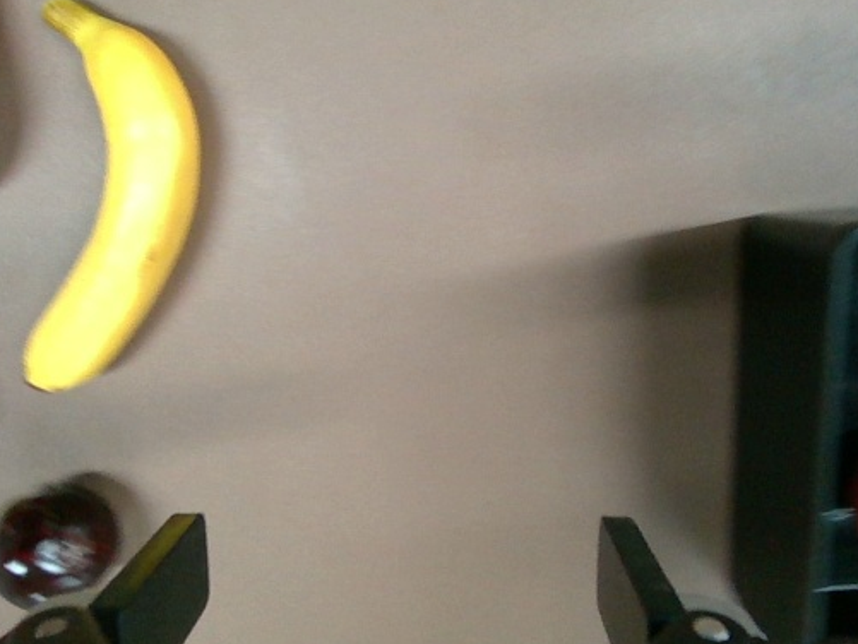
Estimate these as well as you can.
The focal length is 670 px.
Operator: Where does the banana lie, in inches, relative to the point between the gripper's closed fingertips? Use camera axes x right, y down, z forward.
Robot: -5.8, -2.6, 5.7
